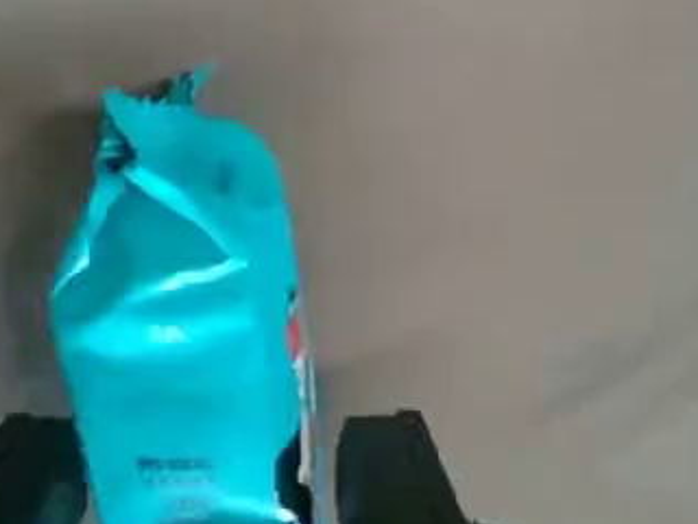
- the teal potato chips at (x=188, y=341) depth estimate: 12.8 cm
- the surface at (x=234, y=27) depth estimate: 16.3 cm
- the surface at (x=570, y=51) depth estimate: 20.6 cm
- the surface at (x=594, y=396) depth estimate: 24.7 cm
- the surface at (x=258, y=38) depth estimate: 16.6 cm
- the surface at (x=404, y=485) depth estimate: 12.2 cm
